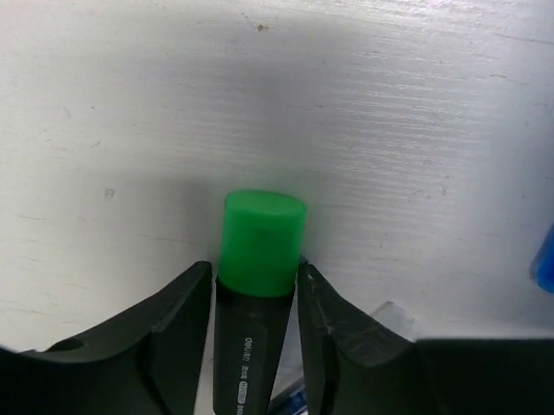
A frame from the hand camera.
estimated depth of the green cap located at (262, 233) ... 12 centimetres
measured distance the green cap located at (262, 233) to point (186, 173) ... 3 centimetres
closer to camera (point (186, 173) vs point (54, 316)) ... point (186, 173)
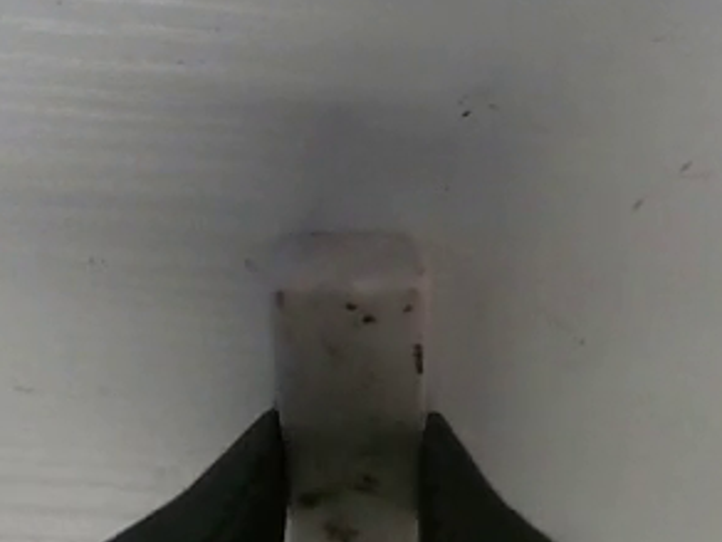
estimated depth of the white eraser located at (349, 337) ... 12 centimetres
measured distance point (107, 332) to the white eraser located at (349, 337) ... 4 centimetres
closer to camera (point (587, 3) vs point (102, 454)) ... point (587, 3)
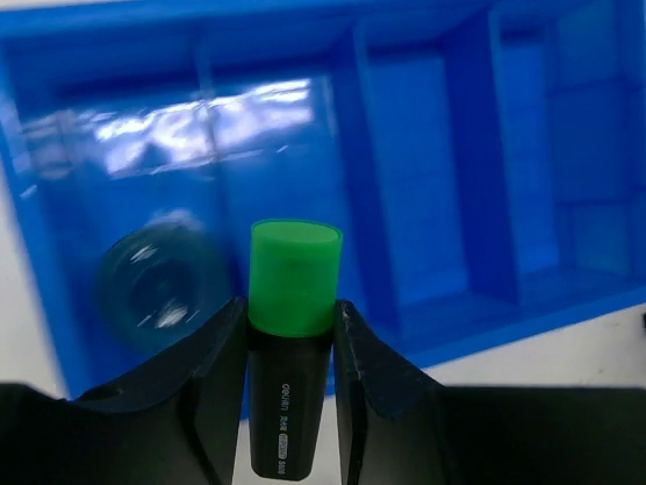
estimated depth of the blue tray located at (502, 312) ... 28 centimetres
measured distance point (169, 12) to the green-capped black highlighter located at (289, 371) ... 16 centimetres
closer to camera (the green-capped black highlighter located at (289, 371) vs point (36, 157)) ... the green-capped black highlighter located at (289, 371)
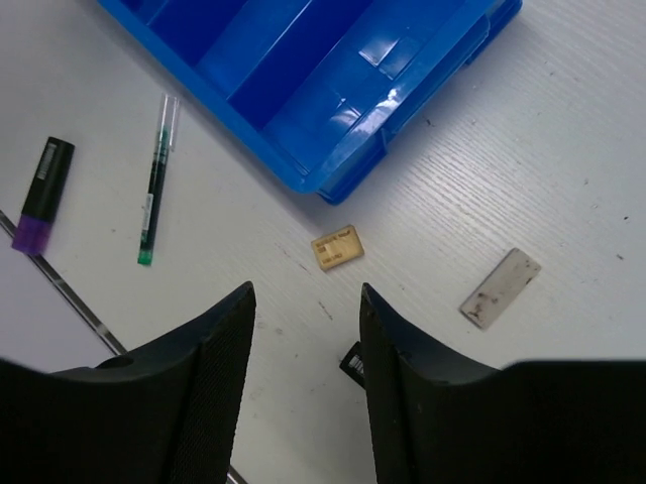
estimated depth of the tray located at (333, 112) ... 29 centimetres
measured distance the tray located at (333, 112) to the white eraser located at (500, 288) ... 17 centimetres
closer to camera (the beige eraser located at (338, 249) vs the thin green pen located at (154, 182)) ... the beige eraser
